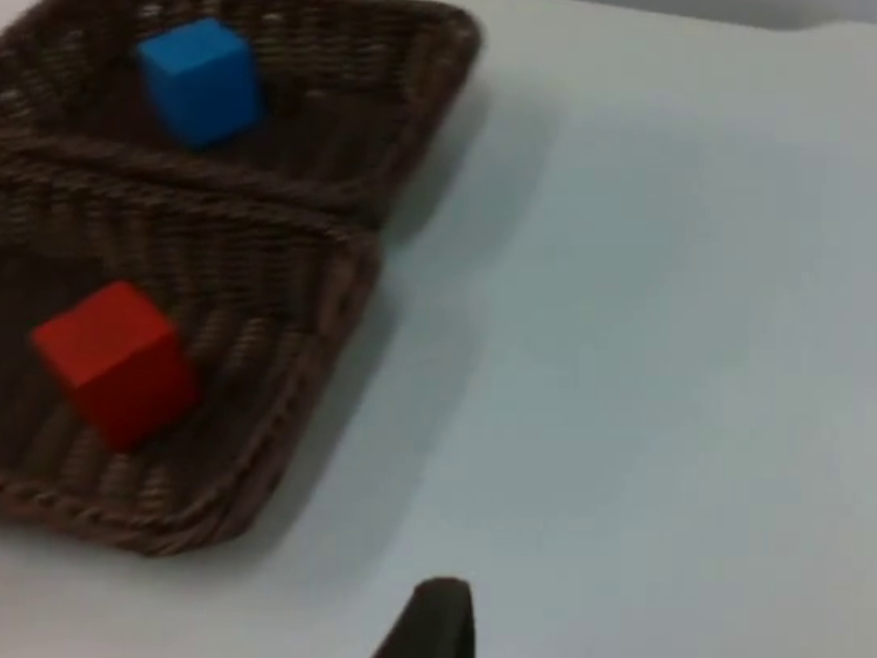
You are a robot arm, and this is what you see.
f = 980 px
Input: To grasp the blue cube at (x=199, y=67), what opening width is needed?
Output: about 0.069 m
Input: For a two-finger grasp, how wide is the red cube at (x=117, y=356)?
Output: about 0.054 m
